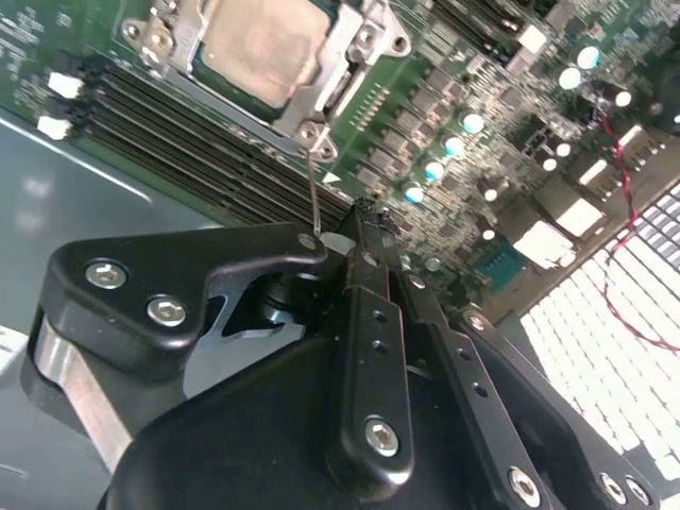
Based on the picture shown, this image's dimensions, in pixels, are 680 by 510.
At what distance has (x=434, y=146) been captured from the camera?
7.67 inches

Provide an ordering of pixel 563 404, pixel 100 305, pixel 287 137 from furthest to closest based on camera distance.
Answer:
pixel 287 137, pixel 563 404, pixel 100 305

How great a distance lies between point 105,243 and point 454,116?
6.19 inches

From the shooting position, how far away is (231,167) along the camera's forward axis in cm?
20.1

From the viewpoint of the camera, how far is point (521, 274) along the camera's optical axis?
214 millimetres

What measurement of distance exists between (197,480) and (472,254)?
19.9 centimetres

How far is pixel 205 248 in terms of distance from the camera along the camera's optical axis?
0.290 feet

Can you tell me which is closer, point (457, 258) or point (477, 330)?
point (477, 330)

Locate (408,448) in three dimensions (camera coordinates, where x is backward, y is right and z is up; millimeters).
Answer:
(-62, 11, -29)

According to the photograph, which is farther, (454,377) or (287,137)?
(287,137)

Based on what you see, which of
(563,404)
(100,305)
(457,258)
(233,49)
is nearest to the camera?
(100,305)

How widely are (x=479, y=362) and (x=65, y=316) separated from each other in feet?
0.261

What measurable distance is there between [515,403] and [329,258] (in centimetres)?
5.8

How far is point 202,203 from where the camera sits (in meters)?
0.212

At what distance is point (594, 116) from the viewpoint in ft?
0.552

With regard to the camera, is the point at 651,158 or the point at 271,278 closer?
the point at 271,278

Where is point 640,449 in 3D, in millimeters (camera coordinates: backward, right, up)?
(-132, 96, -62)

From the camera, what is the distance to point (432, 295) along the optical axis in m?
0.121

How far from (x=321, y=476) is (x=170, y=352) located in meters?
0.029

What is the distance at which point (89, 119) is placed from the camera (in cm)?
18.6

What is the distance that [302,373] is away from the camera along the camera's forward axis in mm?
76

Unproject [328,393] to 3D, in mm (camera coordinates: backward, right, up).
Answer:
(-73, -2, -25)

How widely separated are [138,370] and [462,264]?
0.192 meters
